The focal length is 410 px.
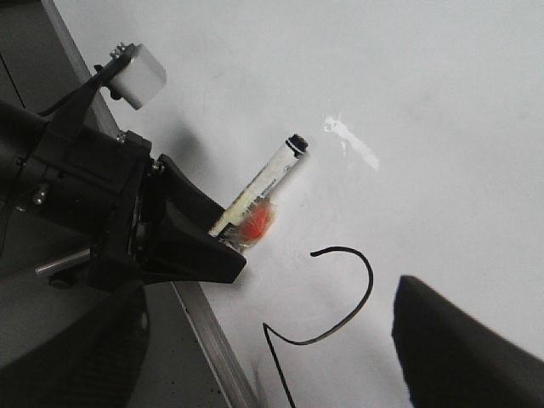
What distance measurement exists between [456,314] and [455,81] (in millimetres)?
193

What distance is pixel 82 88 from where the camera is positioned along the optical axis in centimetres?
22.7

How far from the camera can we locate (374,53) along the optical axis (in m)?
0.282

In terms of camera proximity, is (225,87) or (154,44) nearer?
(225,87)

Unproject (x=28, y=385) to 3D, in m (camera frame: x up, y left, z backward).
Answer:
(-0.030, 0.039, -0.065)

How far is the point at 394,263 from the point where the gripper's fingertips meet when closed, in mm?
152

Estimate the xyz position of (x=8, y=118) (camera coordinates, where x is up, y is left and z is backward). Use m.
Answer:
(0.040, 0.140, -0.221)

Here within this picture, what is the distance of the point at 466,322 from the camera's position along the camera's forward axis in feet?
0.288

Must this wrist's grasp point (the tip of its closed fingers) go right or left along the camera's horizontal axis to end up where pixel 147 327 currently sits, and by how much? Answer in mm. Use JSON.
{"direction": "left", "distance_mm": 34}

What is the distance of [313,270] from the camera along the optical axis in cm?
28.5

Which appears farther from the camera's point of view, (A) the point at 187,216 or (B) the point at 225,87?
(B) the point at 225,87

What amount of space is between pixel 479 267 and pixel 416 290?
14.2 centimetres

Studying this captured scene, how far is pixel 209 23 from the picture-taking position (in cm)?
39.6

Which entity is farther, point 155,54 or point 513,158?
point 155,54

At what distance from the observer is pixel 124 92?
247 mm

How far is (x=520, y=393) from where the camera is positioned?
6.3 centimetres

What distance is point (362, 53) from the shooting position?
28.8 centimetres

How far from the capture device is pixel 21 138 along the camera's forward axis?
0.724 feet

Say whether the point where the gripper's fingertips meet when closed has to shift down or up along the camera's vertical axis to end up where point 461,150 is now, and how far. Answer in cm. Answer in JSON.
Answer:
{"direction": "up", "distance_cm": 5.7}

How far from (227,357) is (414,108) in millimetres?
221

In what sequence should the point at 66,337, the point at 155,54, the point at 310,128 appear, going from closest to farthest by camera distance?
the point at 66,337
the point at 310,128
the point at 155,54

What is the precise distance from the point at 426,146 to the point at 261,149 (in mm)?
130

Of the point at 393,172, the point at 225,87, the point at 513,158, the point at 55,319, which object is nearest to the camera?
the point at 513,158

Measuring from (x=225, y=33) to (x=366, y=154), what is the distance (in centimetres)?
19.1

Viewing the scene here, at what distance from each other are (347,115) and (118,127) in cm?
28.3

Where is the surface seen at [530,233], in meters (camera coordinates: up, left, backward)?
(-0.019, -0.128, -0.210)

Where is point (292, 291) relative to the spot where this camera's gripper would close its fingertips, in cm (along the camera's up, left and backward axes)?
(-3.6, -1.2, -17.5)
